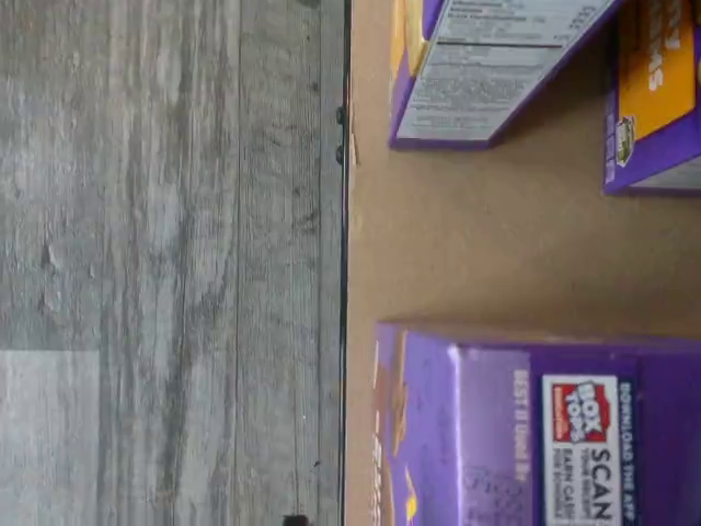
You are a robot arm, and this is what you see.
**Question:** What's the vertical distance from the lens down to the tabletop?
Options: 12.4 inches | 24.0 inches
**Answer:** 12.4 inches

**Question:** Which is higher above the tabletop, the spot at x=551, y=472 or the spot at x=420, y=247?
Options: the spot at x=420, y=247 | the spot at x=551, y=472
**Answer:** the spot at x=551, y=472

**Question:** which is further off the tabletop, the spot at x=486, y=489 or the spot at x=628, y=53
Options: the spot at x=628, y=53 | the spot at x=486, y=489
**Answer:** the spot at x=486, y=489

